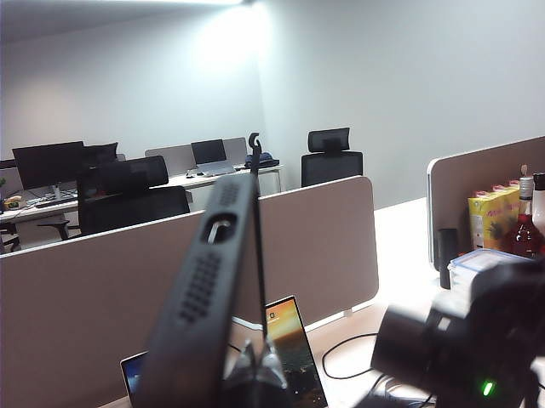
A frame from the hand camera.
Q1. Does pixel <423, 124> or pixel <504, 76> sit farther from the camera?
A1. Farther: pixel <423, 124>

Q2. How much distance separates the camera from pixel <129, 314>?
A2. Looks like 0.71 meters.

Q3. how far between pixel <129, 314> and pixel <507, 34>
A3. Best guess: 2.43 meters.

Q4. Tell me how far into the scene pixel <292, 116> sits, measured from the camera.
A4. Depth: 4.49 meters.

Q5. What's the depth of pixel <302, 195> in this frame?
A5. The depth is 0.86 meters.

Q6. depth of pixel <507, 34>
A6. It's about 2.18 meters away.

